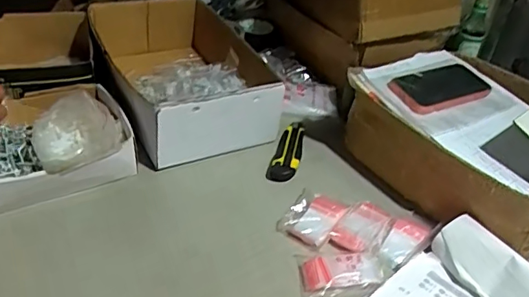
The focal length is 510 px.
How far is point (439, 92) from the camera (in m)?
0.74
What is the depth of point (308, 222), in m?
0.67
